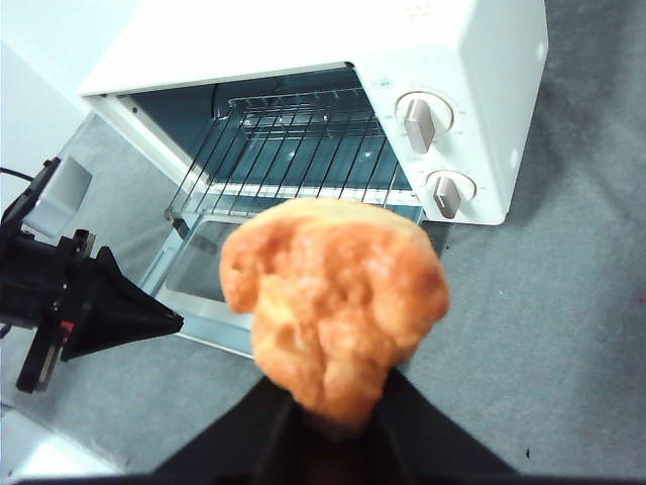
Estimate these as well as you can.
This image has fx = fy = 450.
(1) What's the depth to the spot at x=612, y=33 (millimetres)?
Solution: Maybe 449 mm.
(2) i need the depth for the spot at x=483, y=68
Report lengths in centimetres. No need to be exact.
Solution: Somewhere near 27 cm.
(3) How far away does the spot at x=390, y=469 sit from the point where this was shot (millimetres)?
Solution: Looks like 76 mm.
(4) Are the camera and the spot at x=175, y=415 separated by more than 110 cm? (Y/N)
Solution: N.
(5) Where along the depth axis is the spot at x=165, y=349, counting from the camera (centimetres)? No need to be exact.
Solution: It's 48 cm away.
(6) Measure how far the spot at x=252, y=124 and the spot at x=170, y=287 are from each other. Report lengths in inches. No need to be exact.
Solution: Approximately 9 in.
